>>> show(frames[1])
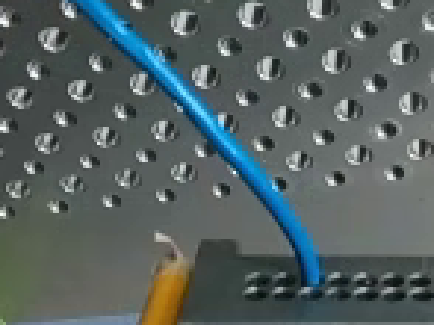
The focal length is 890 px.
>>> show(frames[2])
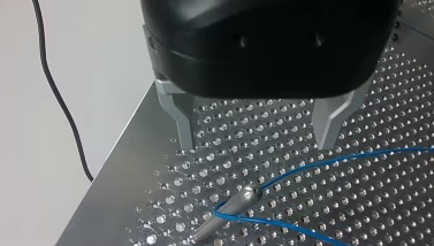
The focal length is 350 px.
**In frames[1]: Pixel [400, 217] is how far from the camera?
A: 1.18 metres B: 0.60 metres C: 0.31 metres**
C

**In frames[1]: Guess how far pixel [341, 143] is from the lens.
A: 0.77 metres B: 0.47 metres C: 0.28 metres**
C

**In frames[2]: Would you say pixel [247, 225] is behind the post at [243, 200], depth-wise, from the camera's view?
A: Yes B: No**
A

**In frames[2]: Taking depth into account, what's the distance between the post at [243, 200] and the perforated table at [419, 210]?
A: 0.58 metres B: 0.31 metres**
B

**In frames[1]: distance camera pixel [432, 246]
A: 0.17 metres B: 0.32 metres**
B

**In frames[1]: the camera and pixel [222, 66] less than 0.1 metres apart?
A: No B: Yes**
A

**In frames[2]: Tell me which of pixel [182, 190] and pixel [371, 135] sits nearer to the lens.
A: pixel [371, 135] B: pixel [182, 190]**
B

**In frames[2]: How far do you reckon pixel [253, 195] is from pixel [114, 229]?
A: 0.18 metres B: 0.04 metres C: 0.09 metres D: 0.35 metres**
A

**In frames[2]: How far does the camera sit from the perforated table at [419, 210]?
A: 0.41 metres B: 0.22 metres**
A

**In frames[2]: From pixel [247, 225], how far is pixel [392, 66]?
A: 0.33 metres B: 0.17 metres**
A

